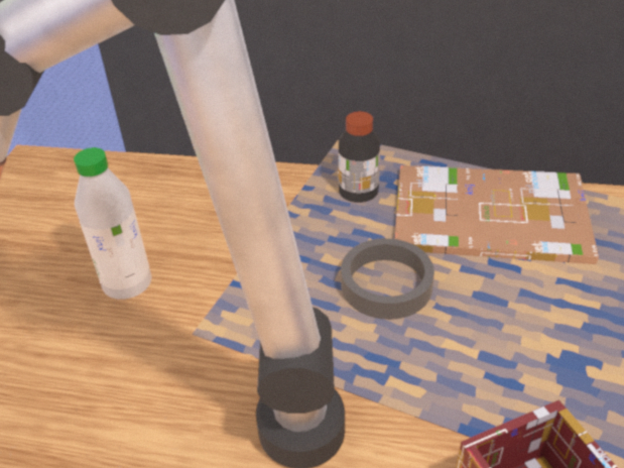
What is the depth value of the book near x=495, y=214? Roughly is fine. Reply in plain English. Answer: Roughly 80 centimetres.
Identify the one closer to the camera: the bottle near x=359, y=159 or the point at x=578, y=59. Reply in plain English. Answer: The bottle near x=359, y=159, by the look of it.
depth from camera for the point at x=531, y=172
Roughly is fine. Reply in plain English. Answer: That's 86 centimetres.
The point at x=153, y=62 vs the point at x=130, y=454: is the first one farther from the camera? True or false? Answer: true
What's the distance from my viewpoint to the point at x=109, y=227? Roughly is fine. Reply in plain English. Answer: The point at x=109, y=227 sits about 67 centimetres away.
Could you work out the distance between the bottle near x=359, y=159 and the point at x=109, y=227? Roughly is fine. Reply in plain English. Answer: Just about 29 centimetres.
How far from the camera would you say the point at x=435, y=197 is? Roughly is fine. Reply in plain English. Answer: About 83 centimetres from the camera.
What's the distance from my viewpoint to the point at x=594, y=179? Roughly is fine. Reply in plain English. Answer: It's about 123 centimetres away.
